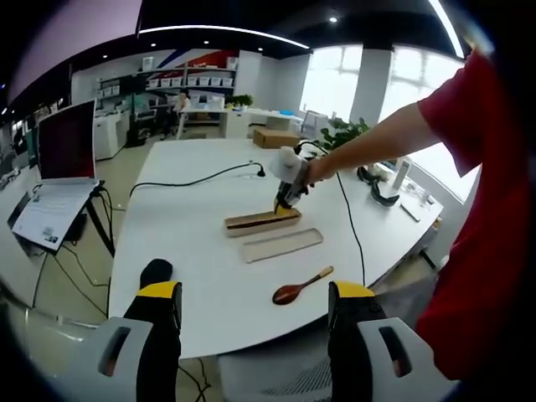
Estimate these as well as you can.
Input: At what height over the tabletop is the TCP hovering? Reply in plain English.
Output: The tips are 23.2 cm up.
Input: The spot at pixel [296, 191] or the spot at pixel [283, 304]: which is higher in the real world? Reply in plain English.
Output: It's the spot at pixel [296, 191].
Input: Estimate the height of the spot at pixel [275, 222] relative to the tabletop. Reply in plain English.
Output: It's 1.6 cm up.
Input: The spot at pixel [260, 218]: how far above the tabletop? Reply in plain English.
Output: Its height is 1.6 cm.
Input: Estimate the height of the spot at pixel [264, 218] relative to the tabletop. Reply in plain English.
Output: Its height is 1.7 cm.
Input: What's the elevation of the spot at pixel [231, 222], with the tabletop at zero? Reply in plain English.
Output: Its height is 1.6 cm.
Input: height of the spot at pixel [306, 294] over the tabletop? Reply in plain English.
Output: It's 0.0 cm up.
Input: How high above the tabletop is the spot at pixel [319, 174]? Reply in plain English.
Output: It's 19.3 cm up.
